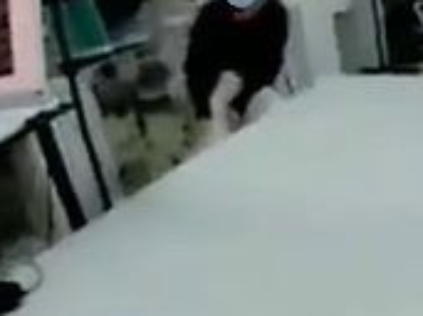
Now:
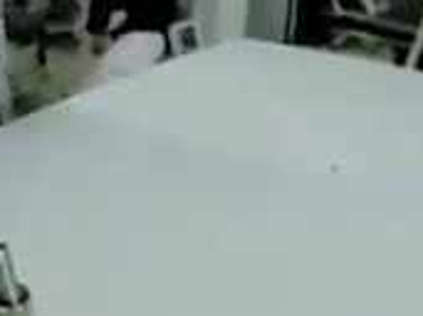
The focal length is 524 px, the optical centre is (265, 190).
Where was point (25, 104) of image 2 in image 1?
[133, 177]
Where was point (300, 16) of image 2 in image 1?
[390, 38]
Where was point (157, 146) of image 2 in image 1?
[265, 215]
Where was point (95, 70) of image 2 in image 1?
[203, 131]
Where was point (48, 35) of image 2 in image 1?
[143, 103]
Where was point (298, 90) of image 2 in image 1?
[402, 125]
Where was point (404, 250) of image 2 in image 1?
out of view
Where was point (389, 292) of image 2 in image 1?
out of view
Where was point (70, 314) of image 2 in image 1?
out of view
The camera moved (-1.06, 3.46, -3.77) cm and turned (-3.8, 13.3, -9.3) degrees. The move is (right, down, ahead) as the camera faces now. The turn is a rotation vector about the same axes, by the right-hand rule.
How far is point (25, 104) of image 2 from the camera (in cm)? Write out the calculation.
Match in image 1: (133, 177)
Lens distortion: too large to triangulate
Estimated depth ≈ 244.9 cm
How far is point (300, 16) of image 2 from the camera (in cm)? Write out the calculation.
Match in image 1: (390, 38)
Lens distortion: too large to triangulate
Estimated depth ≈ 460.7 cm
